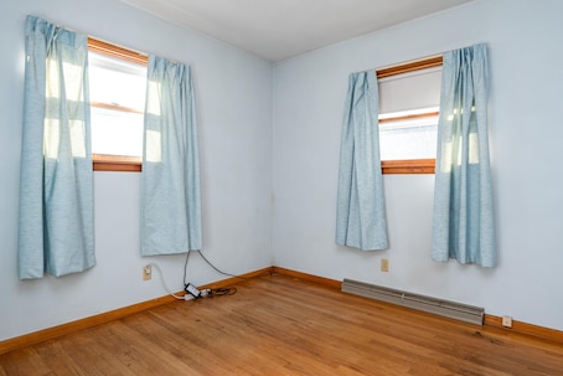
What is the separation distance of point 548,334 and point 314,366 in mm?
1702

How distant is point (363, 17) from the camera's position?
2.73 m

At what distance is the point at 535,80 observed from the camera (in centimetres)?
216

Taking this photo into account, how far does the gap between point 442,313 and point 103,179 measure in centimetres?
291

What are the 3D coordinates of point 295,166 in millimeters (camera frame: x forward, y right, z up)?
(3627, 180, 240)

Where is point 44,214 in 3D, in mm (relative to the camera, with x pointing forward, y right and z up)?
(2158, -1579, -178)

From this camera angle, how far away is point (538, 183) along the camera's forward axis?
2137 millimetres

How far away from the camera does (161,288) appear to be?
9.25 ft

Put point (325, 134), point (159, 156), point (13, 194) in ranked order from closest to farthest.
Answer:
1. point (13, 194)
2. point (159, 156)
3. point (325, 134)

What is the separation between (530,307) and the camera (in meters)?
2.16

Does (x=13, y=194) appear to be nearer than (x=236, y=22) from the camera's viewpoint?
Yes

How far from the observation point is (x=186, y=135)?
2.90 metres

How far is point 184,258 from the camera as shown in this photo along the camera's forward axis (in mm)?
2990

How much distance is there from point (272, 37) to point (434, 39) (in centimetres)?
152

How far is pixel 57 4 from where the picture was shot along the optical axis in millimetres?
2270

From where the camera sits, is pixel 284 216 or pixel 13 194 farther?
pixel 284 216

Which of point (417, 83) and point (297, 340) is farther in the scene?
point (417, 83)

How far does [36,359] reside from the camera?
1939mm

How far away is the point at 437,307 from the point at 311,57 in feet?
9.14

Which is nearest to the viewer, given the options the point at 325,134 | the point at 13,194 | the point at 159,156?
the point at 13,194

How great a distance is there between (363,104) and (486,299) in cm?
195

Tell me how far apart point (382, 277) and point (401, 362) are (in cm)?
113

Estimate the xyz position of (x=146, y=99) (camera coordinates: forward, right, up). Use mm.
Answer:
(2666, -1109, 728)
